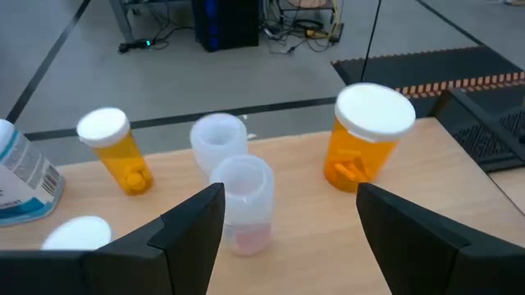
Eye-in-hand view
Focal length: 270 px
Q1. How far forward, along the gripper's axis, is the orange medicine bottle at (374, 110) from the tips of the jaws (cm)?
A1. 5.2

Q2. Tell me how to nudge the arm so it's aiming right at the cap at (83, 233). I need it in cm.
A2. 8.3 left and 1.3 down

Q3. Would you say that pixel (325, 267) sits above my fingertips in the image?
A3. no

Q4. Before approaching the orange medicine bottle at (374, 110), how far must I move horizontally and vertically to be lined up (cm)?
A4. 5.2 right and 2.6 up

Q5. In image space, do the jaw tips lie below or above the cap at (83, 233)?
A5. above

